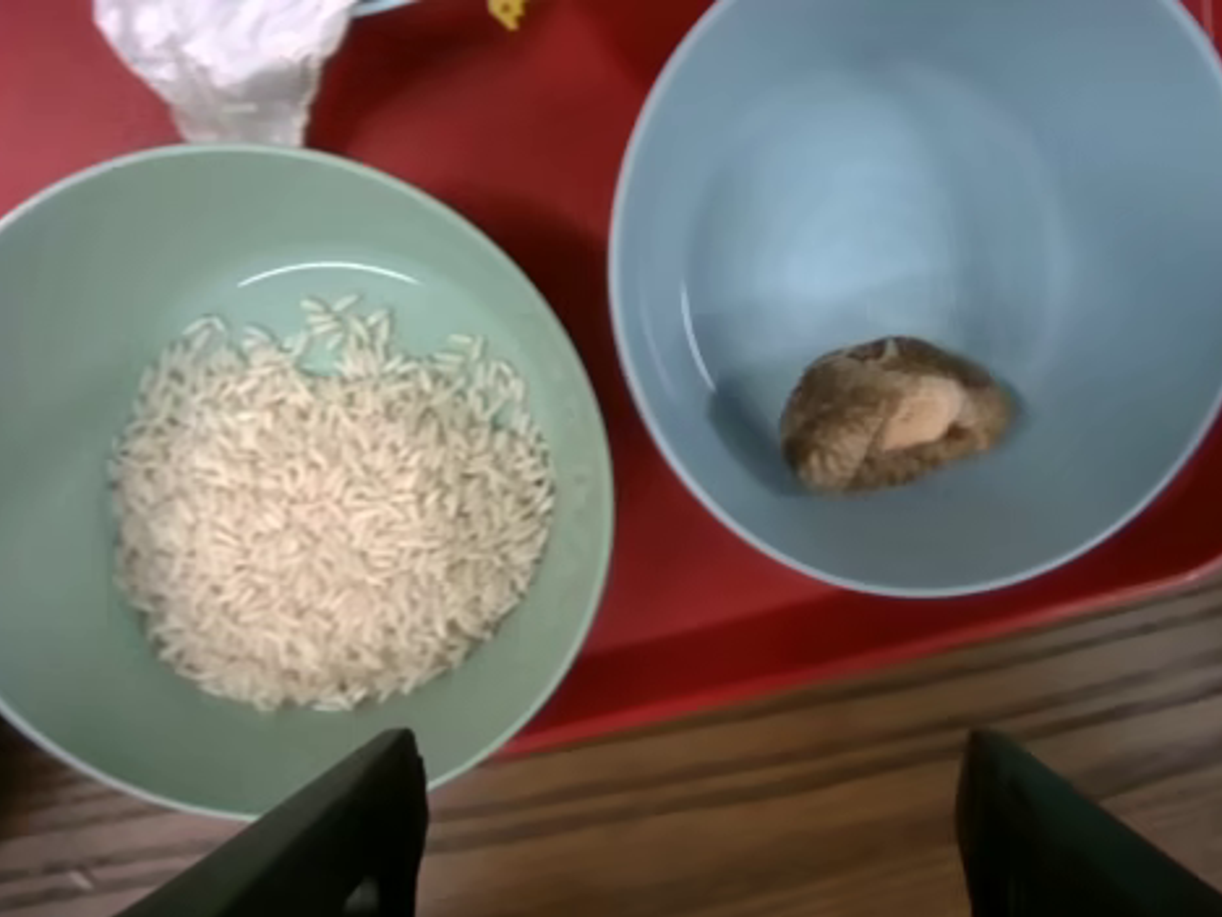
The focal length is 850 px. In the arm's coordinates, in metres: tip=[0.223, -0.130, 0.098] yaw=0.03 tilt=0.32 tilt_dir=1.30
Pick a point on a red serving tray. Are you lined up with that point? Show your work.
Red serving tray: pixel (492, 113)
Going straight down, the gripper lands at: (650, 546)
Error right in the picture ≈ -0.034 m
Error up in the picture ≈ 0.096 m
Picture right, in the arm's axes = (cos(yaw), sin(yaw)) = (cos(0.03), sin(0.03)) = (1.000, 0.030)
Picture up, in the arm's axes = (-sin(yaw), cos(yaw)) = (-0.030, 1.000)
Move = error right × picture right + error up × picture up = -0.034 × (1.000, 0.030) + 0.096 × (-0.030, 1.000) = (-0.037, 0.095) m
New position = tip + move = (0.223, -0.130) + (-0.037, 0.095) = (0.186, -0.035) m
Length of the move = √((-0.037)² + 0.095²) = 0.102 m
Lined up (within 0.02 m)? 0.102 ≥ 0.02, so no
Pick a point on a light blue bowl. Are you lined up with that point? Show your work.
Light blue bowl: pixel (949, 171)
Going straight down, the gripper lands at: (650, 546)
Error right in the picture ≈ 0.067 m
Error up in the picture ≈ 0.087 m
Picture right, in the arm's axes = (cos(yaw), sin(yaw)) = (cos(0.03), sin(0.03)) = (1.000, 0.030)
Picture up, in the arm's axes = (-sin(yaw), cos(yaw)) = (-0.030, 1.000)
Move = error right × picture right + error up × picture up = 0.067 × (1.000, 0.030) + 0.087 × (-0.030, 1.000) = (0.064, 0.089) m
New position = tip + move = (0.223, -0.130) + (0.064, 0.089) = (0.287, -0.041) m
Length of the move = √(0.064² + 0.089²) = 0.110 m
Lined up (within 0.02 m)? 0.110 ≥ 0.02, so no
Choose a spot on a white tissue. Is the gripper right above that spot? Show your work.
White tissue: pixel (223, 53)
Going straight down, the gripper lands at: (650, 546)
Error right in the picture ≈ -0.077 m
Error up in the picture ≈ 0.098 m
Picture right, in the arm's axes = (cos(yaw), sin(yaw)) = (cos(0.03), sin(0.03)) = (1.000, 0.030)
Picture up, in the arm's axes = (-sin(yaw), cos(yaw)) = (-0.030, 1.000)
Move = error right × picture right + error up × picture up = -0.077 × (1.000, 0.030) + 0.098 × (-0.030, 1.000) = (-0.080, 0.096) m
New position = tip + move = (0.223, -0.130) + (-0.080, 0.096) = (0.143, -0.034) m
Length of the move = √((-0.080)² + 0.096²) = 0.125 m
Lined up (within 0.02 m)? 0.125 ≥ 0.02, so no
